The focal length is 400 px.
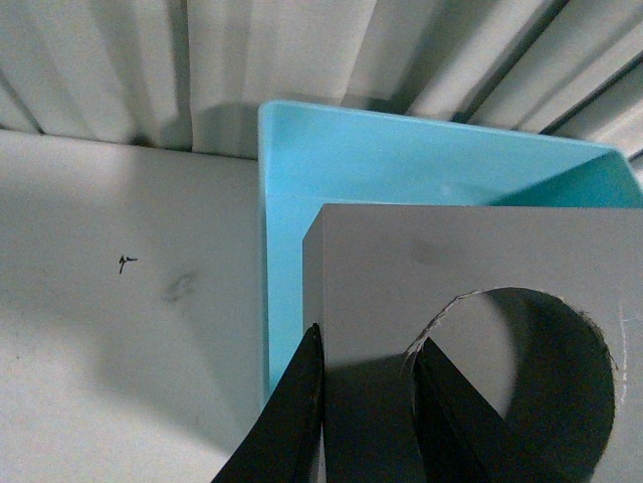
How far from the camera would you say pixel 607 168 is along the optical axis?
350mm

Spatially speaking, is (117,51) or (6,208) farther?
(6,208)

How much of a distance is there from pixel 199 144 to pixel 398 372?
1.033 ft

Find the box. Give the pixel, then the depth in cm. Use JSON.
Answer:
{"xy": [402, 160], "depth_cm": 33.6}

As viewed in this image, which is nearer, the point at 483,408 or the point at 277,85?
the point at 483,408

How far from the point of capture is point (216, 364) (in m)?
0.284

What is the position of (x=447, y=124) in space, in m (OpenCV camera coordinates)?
(0.098, -0.095, 0.309)

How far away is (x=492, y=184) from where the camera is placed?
374 mm

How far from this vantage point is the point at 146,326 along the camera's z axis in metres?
0.285

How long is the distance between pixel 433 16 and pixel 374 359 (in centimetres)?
25.0

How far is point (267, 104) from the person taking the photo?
270mm

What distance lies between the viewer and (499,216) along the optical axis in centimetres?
9.3

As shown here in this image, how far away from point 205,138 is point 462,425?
12.78 inches

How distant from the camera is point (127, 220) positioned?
1.046 ft

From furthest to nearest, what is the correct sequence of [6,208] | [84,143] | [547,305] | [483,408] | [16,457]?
[84,143], [6,208], [16,457], [547,305], [483,408]

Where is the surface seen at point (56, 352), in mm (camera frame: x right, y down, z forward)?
(-175, 70, 263)

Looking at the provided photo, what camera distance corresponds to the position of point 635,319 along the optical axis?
94 millimetres

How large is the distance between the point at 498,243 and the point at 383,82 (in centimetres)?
23.9
